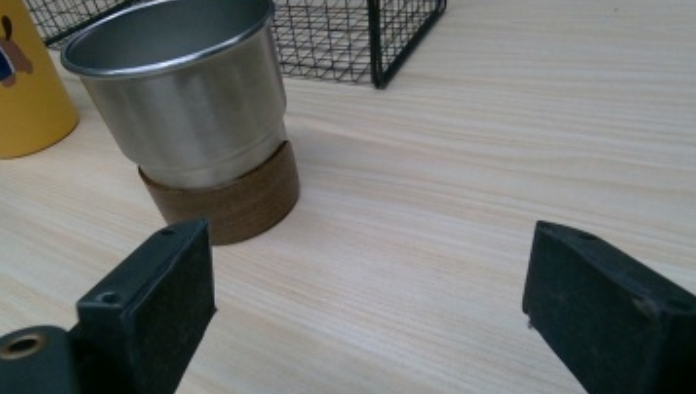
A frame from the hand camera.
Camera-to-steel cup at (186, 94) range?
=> Approx. 13.7 centimetres
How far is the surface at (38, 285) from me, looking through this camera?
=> Approx. 17.5 centimetres
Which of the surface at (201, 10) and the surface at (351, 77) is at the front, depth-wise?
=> The surface at (201, 10)
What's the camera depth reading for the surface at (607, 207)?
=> Approx. 17.7 centimetres
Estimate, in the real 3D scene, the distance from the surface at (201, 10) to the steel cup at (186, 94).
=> Approx. 6.9 centimetres
